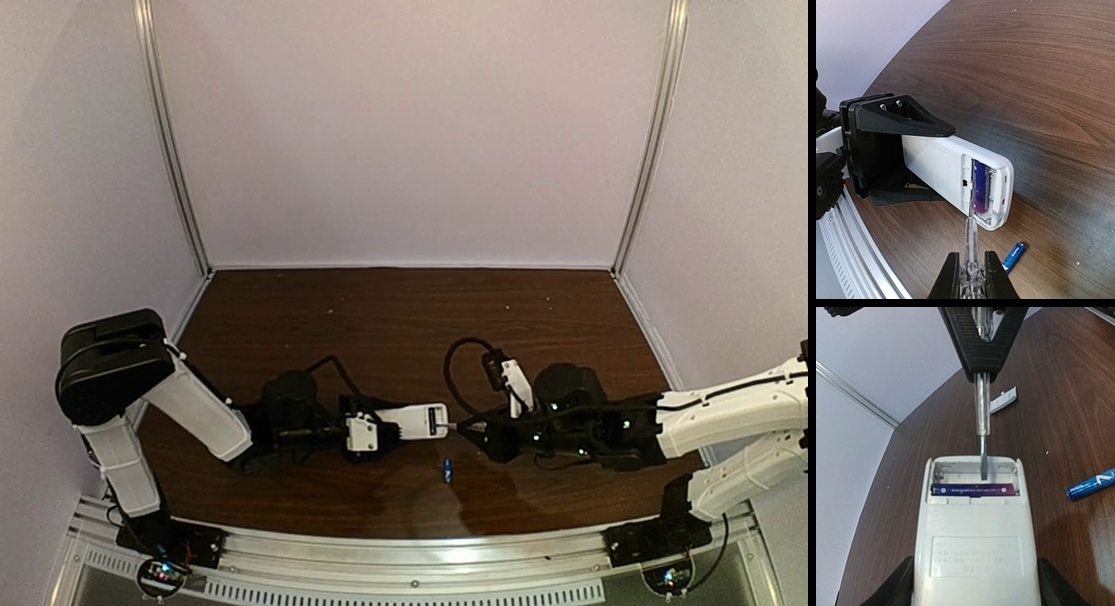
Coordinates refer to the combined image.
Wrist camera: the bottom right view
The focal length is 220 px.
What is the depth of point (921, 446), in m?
0.468
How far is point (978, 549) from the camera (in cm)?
8.7
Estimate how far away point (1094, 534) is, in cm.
13.3
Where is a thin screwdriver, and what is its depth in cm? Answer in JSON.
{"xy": [982, 416], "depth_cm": 10.6}
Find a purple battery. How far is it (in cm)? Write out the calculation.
Position in the image: (972, 488)
Edges: (931, 490), (1015, 490)
Span in the image = 1015 - 931 = 84 px
Actual span ≈ 4.4 cm
Distance from the camera = focal length * actual span / span in the image = 220 * 4.4 / 84 = 11.5 cm
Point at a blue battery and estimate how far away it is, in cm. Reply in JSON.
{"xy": [1094, 484], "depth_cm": 14.6}
